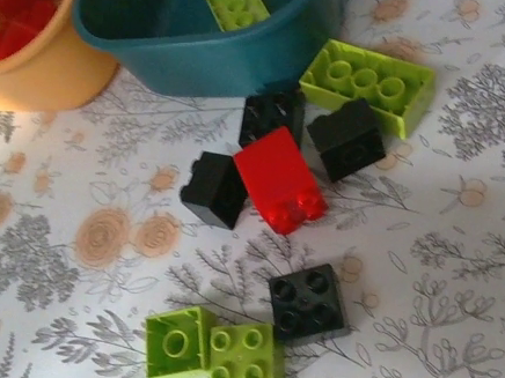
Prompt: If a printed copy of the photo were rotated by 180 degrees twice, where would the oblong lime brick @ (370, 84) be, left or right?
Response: right

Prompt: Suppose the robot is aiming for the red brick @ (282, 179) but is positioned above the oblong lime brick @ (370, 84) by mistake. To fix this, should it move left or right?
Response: left

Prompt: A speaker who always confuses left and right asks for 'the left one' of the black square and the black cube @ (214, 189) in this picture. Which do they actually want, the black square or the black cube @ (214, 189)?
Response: the black square

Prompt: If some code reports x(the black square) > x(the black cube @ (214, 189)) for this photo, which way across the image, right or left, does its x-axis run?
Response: right

